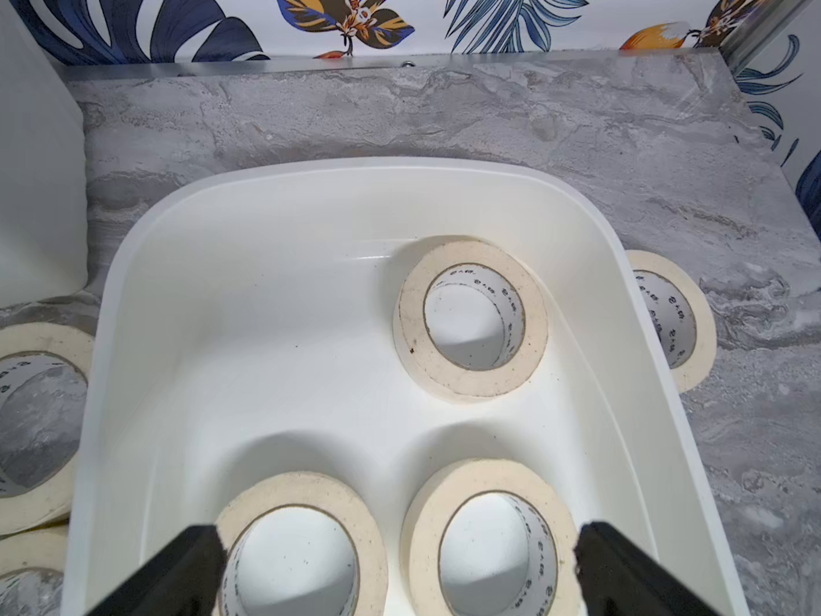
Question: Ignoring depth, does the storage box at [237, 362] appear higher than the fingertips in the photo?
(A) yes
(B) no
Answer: A

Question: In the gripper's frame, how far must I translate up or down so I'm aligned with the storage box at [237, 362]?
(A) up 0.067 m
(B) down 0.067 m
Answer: B

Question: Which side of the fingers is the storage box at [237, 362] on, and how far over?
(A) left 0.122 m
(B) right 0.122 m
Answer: A

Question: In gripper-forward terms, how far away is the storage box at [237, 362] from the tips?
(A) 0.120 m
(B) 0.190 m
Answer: B

